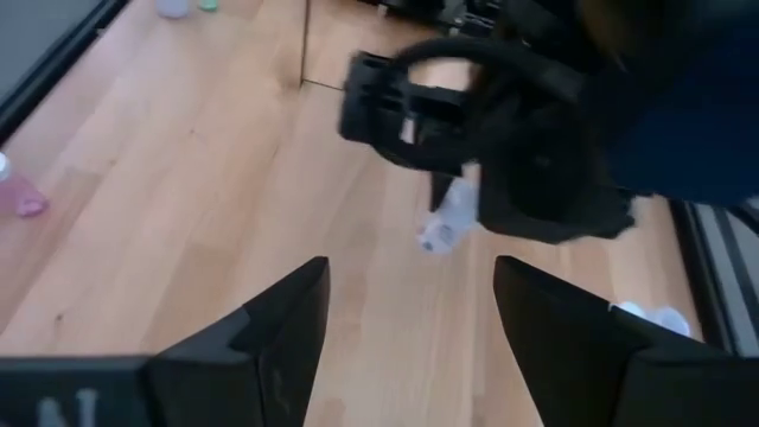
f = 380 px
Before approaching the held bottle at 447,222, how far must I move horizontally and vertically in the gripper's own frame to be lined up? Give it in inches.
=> right 1.6 in, down 2.0 in
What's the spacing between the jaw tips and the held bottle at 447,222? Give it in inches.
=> about 7.1 in
